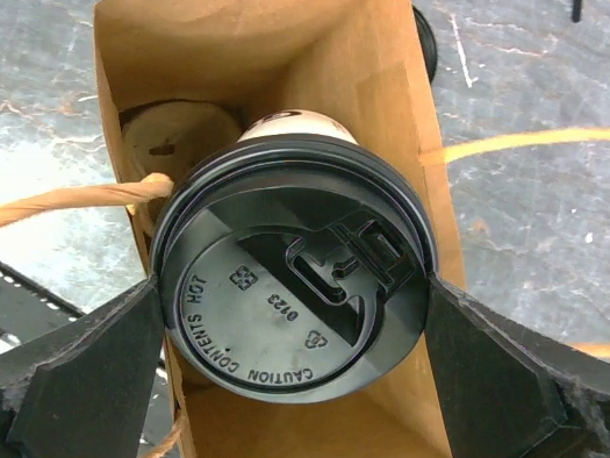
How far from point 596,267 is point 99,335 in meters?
0.544

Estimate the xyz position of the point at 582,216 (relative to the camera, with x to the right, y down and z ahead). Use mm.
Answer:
(283, -12, 513)

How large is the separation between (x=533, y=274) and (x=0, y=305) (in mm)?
493

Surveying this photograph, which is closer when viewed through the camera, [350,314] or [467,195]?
[350,314]

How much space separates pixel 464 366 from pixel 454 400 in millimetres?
12

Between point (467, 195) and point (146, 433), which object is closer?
point (146, 433)

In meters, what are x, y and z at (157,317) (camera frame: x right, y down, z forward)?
(-0.040, 0.024, 0.136)

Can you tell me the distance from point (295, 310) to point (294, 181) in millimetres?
40

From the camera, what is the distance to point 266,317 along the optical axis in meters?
0.149

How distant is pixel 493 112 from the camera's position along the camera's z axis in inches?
19.10

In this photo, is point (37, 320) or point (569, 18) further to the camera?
point (569, 18)

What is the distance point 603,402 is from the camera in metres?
0.062

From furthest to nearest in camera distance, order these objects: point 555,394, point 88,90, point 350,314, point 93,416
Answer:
1. point 88,90
2. point 350,314
3. point 93,416
4. point 555,394

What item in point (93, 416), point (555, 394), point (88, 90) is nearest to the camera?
point (555, 394)

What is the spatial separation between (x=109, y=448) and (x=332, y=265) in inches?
2.79

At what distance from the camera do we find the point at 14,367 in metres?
0.081

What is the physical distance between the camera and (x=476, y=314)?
11.1 centimetres

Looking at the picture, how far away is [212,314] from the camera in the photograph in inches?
5.82

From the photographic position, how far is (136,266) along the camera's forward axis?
1.414 feet

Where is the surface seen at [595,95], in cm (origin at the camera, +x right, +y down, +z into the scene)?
(29.2, -13.4, 50.6)

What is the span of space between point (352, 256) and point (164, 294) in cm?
5.5

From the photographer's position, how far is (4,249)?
409 millimetres

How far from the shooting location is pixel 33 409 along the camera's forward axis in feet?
0.239
